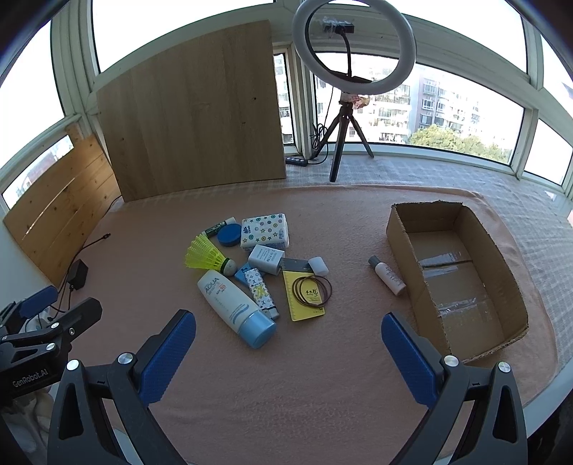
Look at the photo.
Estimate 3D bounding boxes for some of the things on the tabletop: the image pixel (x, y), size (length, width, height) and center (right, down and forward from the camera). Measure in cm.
- blue round lid: [258, 328]; [4.0, 3.2, 3.0]; [-3.5, 12.3, 25.4] cm
- small white bottle: [385, 273]; [7.3, 1.8, 2.0]; [14.5, 6.3, 29.5] cm
- yellow shuttlecock: [202, 253]; [7.5, 4.9, 5.5]; [-11.4, 3.8, 33.7] cm

